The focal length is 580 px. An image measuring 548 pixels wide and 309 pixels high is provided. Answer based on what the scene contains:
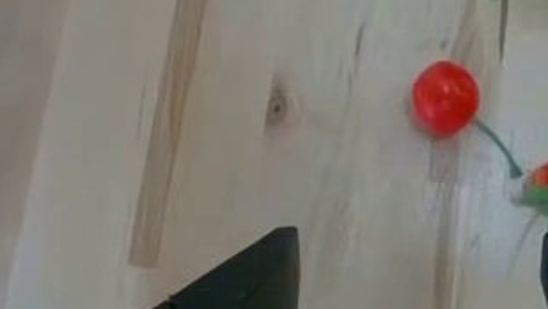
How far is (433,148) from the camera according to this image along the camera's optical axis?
8.28 inches

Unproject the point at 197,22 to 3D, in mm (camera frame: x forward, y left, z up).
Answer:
(235, 29, 52)

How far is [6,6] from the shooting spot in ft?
0.83

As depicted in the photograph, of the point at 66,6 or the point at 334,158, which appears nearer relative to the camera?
the point at 334,158

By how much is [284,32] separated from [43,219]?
117 mm

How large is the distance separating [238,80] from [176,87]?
0.03 meters

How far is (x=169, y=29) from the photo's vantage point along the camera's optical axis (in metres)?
0.24

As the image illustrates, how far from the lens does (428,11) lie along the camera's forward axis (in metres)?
0.22

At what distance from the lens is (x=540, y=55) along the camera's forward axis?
20.7 centimetres

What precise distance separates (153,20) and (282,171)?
0.08 metres

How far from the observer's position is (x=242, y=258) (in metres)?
0.09

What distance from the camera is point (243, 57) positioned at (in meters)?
0.23

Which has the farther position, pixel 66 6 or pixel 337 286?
pixel 66 6

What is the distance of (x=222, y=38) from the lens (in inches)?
9.16

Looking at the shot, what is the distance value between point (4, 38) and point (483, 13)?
0.628 feet

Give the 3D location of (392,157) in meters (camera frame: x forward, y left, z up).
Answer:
(0.213, -0.045, -0.001)

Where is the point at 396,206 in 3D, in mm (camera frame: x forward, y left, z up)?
(210, -46, -19)

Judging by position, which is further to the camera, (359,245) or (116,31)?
(116,31)

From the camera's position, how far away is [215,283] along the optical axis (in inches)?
3.29

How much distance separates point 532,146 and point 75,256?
0.18 m
